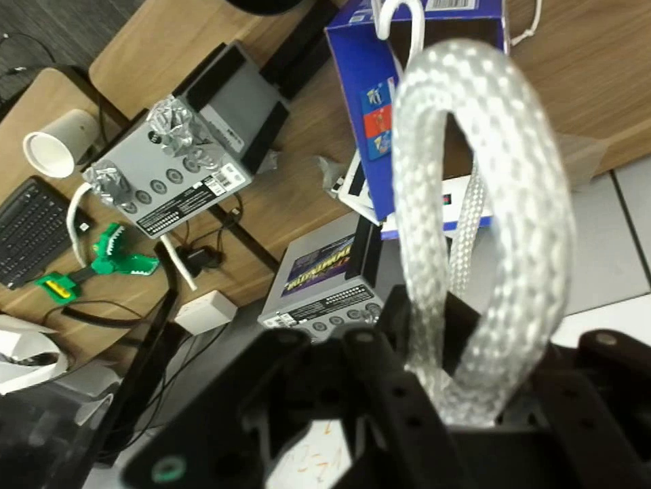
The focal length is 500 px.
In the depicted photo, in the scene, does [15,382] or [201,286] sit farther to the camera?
[15,382]

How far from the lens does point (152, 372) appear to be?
1.212 meters

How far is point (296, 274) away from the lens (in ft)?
2.942

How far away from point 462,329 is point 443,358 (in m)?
0.020

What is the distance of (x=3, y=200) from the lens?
3.695ft

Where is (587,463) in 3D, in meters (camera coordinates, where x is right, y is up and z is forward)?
(0.040, -0.033, 0.075)

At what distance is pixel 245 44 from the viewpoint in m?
0.756

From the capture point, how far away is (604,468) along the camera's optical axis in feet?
0.243

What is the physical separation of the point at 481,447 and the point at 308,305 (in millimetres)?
729

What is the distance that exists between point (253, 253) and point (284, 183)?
0.213m

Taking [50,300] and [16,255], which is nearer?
[16,255]

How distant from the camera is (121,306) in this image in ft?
4.316

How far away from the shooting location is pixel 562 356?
0.119 m

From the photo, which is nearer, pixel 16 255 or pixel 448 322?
pixel 448 322

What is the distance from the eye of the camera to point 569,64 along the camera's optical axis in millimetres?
671

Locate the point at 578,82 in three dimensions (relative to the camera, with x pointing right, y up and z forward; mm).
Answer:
(349, 223, 685)

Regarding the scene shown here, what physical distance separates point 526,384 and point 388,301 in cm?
5.7
